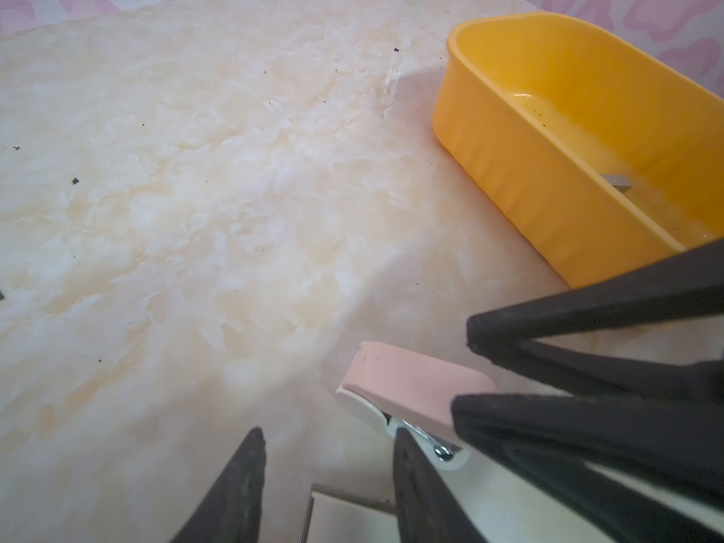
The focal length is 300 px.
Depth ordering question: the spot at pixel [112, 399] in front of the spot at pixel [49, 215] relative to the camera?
yep
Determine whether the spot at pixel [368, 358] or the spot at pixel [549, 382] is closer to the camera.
the spot at pixel [549, 382]
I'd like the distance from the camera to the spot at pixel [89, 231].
~6.7 in
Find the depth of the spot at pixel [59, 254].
~6.2 in
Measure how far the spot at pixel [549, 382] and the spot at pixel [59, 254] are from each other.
~9.7 in
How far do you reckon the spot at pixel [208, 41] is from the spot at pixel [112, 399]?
~12.8 in
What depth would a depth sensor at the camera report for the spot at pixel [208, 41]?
~11.6 in
